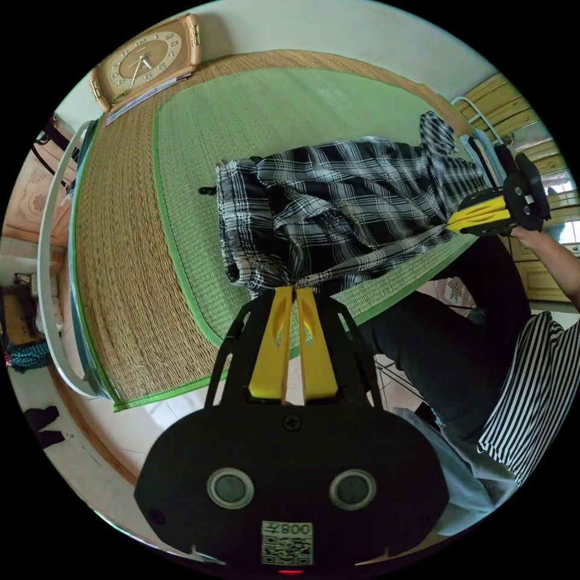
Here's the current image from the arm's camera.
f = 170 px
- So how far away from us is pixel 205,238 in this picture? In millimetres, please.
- 341 millimetres or so.
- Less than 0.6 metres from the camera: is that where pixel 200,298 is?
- yes
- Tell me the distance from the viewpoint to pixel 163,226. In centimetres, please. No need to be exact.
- The camera is 33 centimetres from pixel 163,226.
